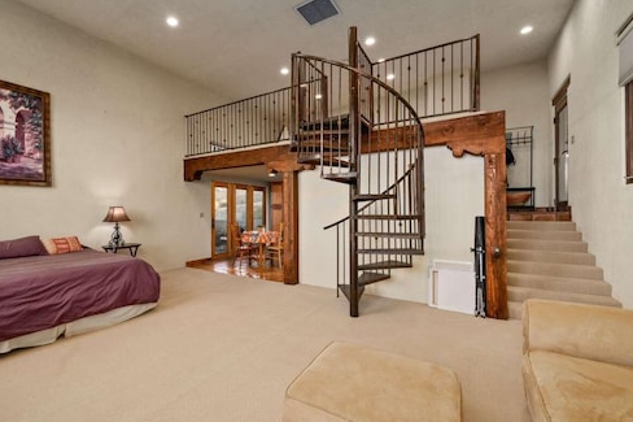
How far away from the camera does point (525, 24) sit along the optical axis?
204 inches

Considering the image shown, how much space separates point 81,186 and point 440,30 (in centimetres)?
669

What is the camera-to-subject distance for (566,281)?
12.4ft

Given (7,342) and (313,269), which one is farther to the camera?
(313,269)

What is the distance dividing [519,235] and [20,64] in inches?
312

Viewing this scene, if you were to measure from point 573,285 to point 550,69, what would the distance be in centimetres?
459

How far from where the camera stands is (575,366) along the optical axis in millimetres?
1611

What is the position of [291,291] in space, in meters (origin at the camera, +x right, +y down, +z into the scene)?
(-0.46, 1.25, 4.48)

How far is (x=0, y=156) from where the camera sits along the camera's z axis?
3.49 meters

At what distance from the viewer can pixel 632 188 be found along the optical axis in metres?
3.19

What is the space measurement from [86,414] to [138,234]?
4264mm

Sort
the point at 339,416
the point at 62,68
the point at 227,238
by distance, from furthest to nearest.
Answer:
the point at 227,238
the point at 62,68
the point at 339,416

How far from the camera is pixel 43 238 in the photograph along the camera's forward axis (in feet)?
12.7

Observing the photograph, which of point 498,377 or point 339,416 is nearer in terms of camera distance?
point 339,416

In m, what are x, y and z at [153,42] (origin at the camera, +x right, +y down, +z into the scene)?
(-3.01, -3.07, 4.84)

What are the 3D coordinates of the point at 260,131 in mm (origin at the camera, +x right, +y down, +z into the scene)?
(-1856, -2456, 8691)

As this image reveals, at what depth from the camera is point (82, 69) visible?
4410 mm

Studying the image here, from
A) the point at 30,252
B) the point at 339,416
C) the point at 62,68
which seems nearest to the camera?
the point at 339,416

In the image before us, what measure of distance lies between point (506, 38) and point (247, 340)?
655cm

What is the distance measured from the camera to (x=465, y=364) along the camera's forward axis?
2558mm

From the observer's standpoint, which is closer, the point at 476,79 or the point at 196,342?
the point at 196,342

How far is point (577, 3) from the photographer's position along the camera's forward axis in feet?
15.0

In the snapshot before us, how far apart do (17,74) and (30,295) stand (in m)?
3.56
